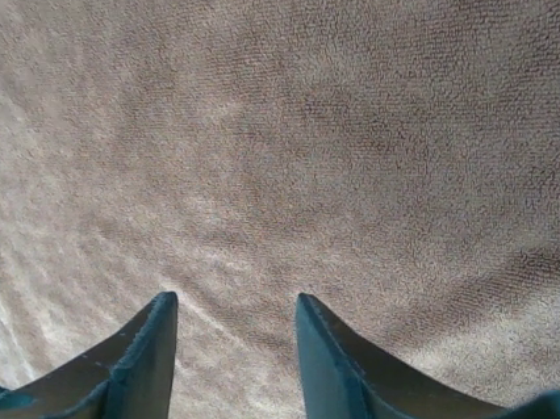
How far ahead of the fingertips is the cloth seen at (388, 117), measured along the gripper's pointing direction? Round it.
Approx. 4 cm.

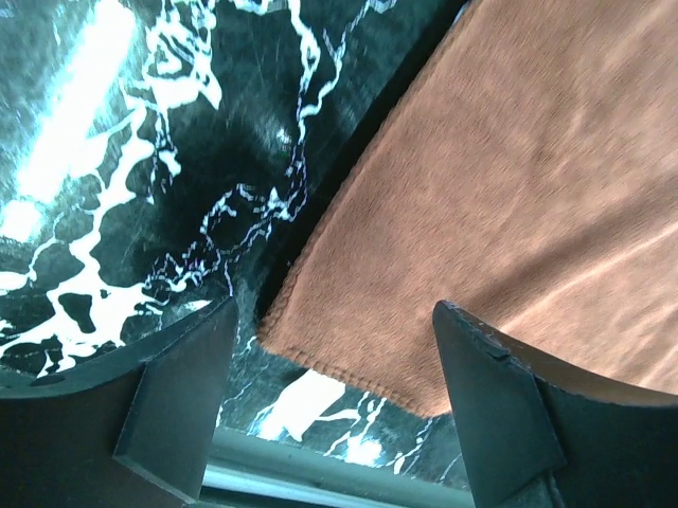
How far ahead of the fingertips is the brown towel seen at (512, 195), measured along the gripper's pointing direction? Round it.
Approx. 5 cm.

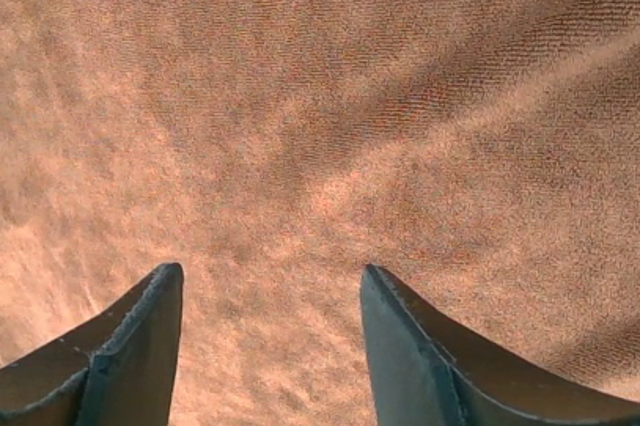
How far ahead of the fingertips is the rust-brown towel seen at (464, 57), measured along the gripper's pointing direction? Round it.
Approx. 7 cm.

